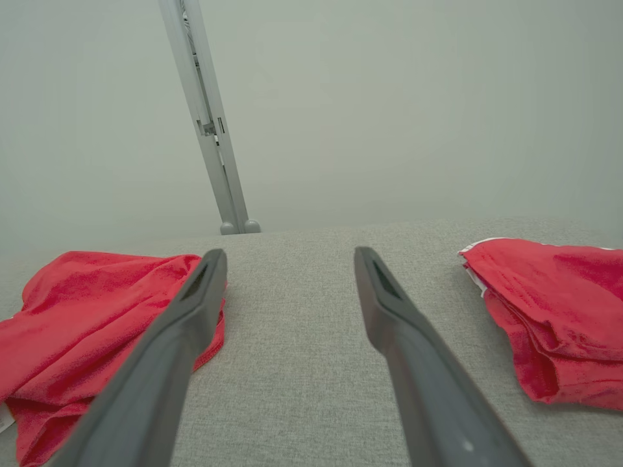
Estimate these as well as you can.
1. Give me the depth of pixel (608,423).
~205 millimetres.
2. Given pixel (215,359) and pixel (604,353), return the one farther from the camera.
Pixel (215,359).
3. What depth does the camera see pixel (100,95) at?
~694 millimetres.
